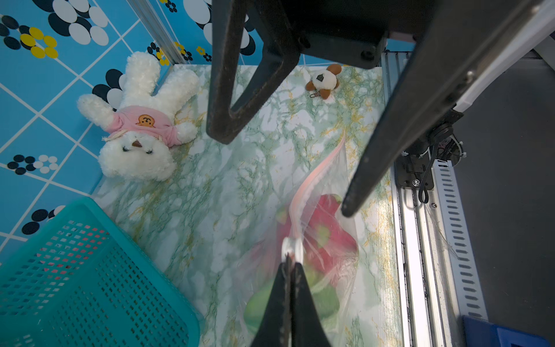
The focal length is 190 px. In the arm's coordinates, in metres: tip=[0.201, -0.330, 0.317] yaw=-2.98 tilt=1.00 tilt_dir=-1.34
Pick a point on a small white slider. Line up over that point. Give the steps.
Small white slider: at (292, 247)
Where the gripper would land: (306, 281)
Offset right in the picture ~ 0.004 m
Offset up in the picture ~ 0.011 m
Picture right, in the arm's axes = (cos(yaw), sin(yaw)) = (cos(-2.98), sin(-2.98)) = (-0.987, -0.161)
Picture up, in the arm's axes = (-sin(yaw), cos(yaw)) = (0.161, -0.987)
Move = offset right * picture right + offset up * picture up = 0.004 * (-0.987, -0.161) + 0.011 * (0.161, -0.987) = (-0.002, -0.012) m
New position = tip + move = (0.201, -0.330) + (-0.002, -0.012) = (0.199, -0.342) m
Distance to move = sqrt((-0.002)**2 + (-0.012)**2) = 0.012 m
Lined up already (within 0.02 m)? 0.012 < 0.02, so yes
